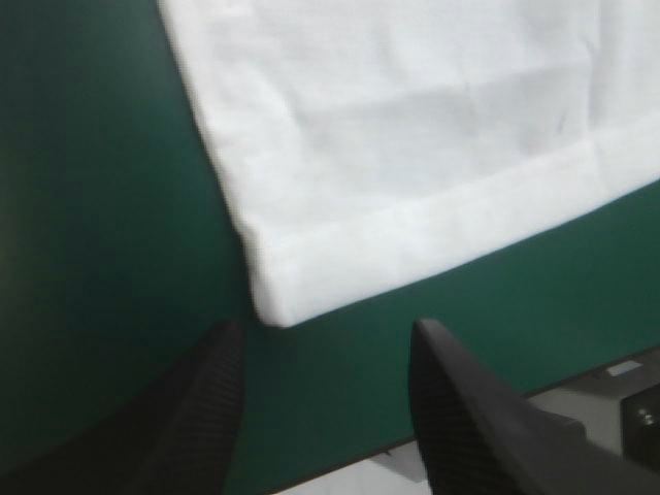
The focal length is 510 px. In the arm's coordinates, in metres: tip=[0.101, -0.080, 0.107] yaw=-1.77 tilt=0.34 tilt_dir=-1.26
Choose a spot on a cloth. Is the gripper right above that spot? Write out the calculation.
Cloth: pixel (393, 139)
Where the gripper would land: (298, 309)
Error right in the picture ≈ 0.031 m
Error up in the picture ≈ 0.049 m
Picture right, in the arm's axes = (cos(yaw), sin(yaw)) = (cos(-1.77), sin(-1.77)) = (-0.198, -0.980)
Picture up, in the arm's axes = (-sin(yaw), cos(yaw)) = (0.980, -0.198)
Move = error right × picture right + error up × picture up = 0.031 × (-0.198, -0.980) + 0.049 × (0.980, -0.198) = (0.042, -0.040) m
Target = tip + move = (0.101, -0.080) + (0.042, -0.040) = (0.143, -0.120) m
Length of the move = √(0.042² + (-0.040)²) = 0.058 m
Lined up (within 0.02 m)? 0.058 ≥ 0.02, so no
